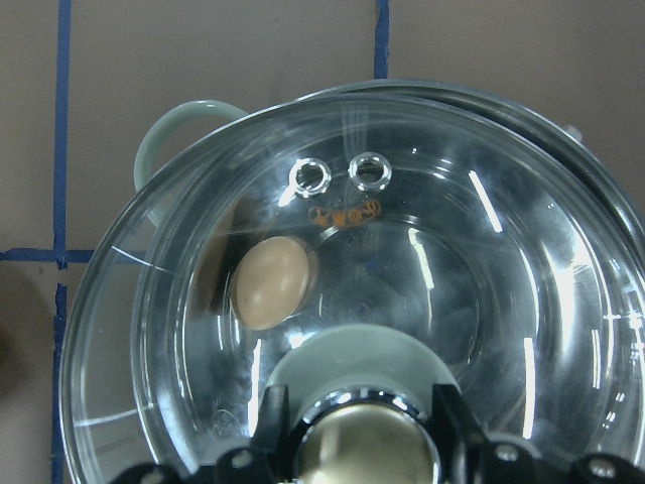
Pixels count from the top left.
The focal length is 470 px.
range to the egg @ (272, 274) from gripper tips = 5 in
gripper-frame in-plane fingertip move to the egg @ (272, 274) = left 2 in, up 1 in
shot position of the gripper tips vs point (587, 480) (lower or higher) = higher
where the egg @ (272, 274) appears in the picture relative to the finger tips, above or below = above
